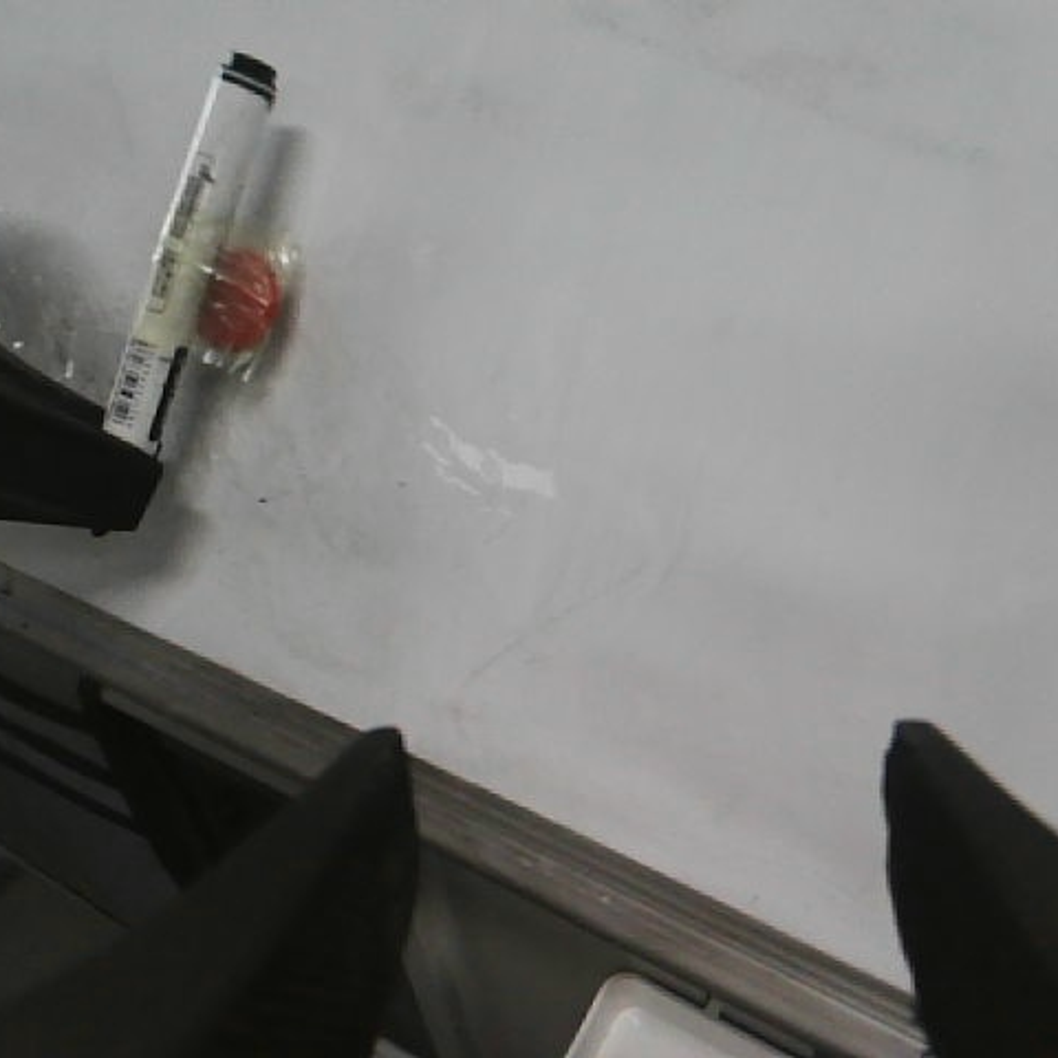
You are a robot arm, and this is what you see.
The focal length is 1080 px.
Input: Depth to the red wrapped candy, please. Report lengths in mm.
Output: 313 mm
